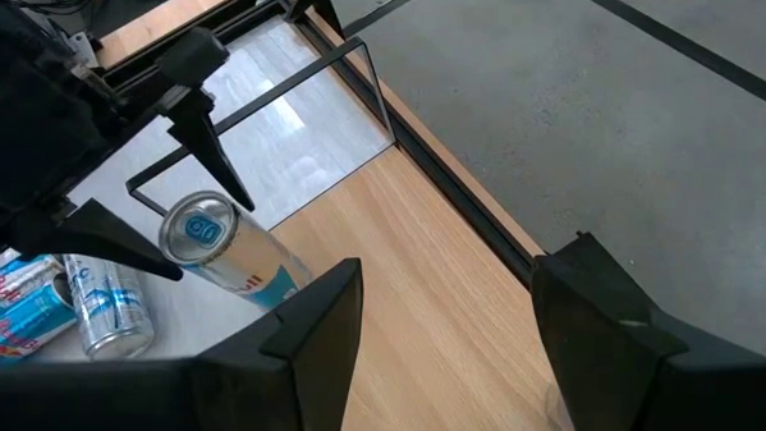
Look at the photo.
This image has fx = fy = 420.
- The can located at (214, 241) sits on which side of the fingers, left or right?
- left
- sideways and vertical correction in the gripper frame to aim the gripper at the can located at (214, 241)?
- left: 5.2 inches, then down: 2.1 inches
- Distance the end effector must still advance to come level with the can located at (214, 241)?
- ~5.7 inches
